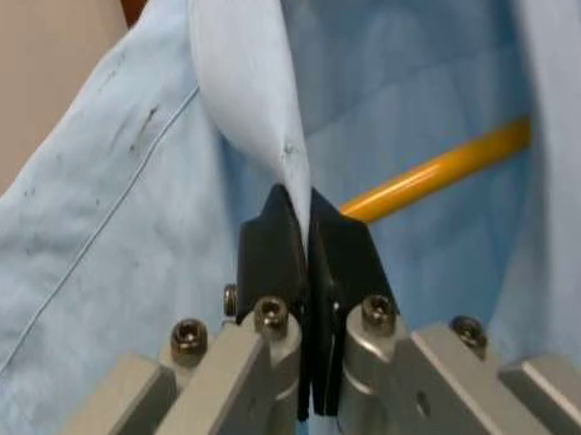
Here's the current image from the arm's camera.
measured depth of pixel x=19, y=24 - 0.545m
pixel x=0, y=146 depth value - 0.497m
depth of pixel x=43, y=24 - 0.578m
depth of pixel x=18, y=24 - 0.544m
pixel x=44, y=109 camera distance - 0.557m
